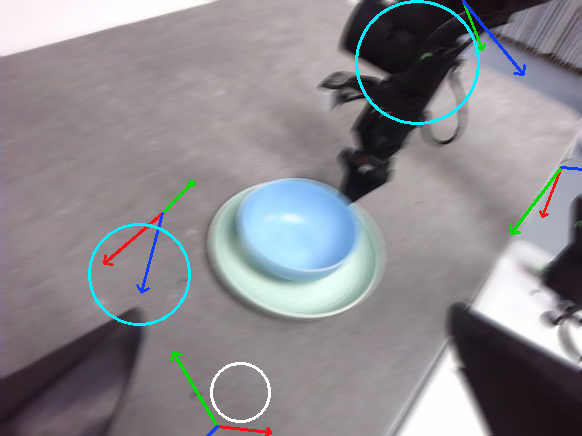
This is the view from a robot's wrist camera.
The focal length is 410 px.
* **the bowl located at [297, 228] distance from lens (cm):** 52.1
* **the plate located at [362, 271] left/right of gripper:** right
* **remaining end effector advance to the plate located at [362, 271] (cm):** 33.2
